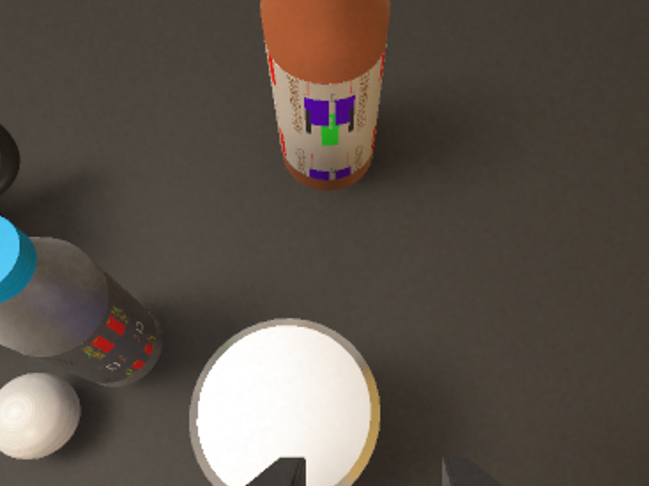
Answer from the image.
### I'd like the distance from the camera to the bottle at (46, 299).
233 millimetres.

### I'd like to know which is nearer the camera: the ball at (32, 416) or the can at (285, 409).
The can.

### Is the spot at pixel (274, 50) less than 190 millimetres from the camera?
No.

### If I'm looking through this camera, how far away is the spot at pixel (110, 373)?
312 millimetres.

